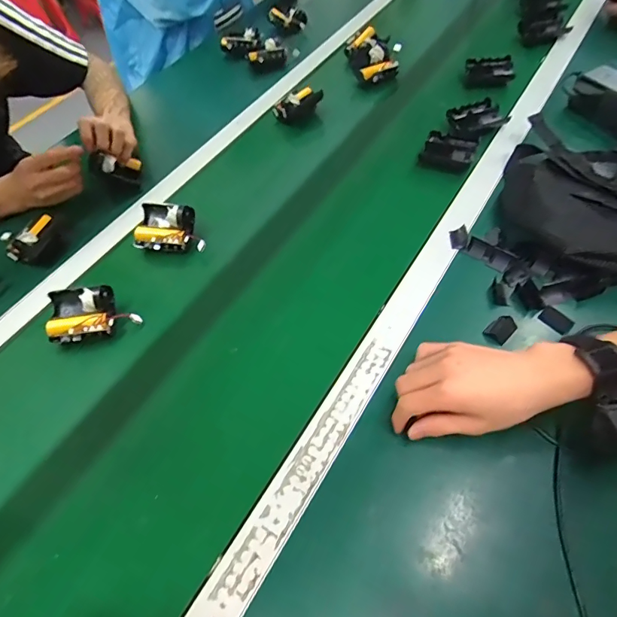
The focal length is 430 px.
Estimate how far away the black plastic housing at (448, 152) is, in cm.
66.4
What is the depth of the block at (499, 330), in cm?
48.2
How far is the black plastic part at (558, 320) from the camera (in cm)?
48.4
